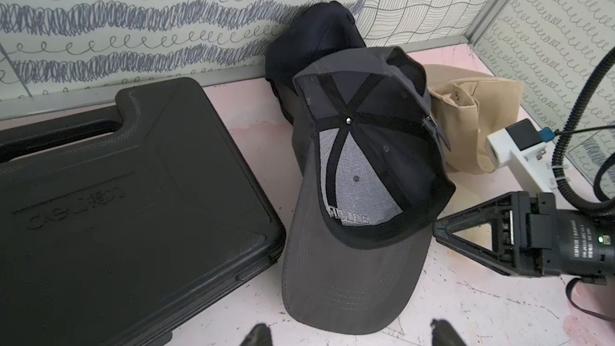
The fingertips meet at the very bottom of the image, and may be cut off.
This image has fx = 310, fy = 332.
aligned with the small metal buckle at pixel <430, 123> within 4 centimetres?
no

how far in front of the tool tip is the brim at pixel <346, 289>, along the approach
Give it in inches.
5.8 inches

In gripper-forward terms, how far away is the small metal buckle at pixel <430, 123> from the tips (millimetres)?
228 millimetres

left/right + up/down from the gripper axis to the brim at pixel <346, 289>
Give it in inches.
left: 0.2 inches, then down: 5.5 inches

